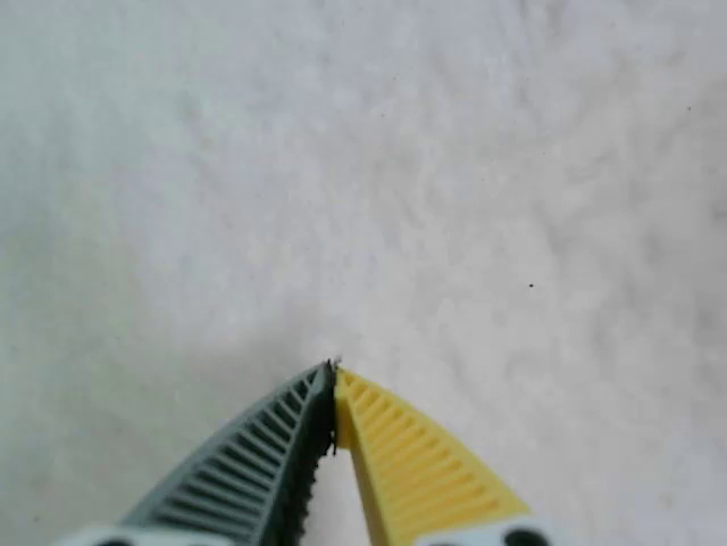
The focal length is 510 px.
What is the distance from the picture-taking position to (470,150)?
149 millimetres

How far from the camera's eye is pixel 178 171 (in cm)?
15.3

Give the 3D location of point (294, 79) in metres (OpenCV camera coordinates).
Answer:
(-0.022, -0.059, 0.157)

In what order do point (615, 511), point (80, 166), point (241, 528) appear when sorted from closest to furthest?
point (241, 528) < point (615, 511) < point (80, 166)

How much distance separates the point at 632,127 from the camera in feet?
0.484

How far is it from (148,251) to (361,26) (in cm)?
9.4

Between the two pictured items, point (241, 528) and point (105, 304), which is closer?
point (241, 528)

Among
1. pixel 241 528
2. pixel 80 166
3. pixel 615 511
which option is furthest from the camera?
pixel 80 166

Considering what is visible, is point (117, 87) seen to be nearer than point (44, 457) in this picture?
No

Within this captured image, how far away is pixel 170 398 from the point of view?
0.456ft

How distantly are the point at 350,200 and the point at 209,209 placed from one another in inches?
1.63

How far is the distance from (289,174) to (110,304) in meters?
0.062

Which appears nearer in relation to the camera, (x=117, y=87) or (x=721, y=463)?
(x=721, y=463)

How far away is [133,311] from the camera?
0.144 meters

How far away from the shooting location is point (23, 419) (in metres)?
0.140

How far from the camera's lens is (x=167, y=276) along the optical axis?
0.146 meters

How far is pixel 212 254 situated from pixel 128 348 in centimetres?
3.4

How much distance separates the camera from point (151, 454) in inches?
5.36

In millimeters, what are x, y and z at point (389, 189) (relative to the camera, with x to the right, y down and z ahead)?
(7, -24, 148)

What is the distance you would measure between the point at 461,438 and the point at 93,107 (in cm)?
14.6

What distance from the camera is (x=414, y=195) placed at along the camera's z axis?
14.7 cm

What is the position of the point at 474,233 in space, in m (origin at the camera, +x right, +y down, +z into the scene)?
(0.030, -0.011, 0.144)

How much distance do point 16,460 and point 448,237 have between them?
0.132 meters
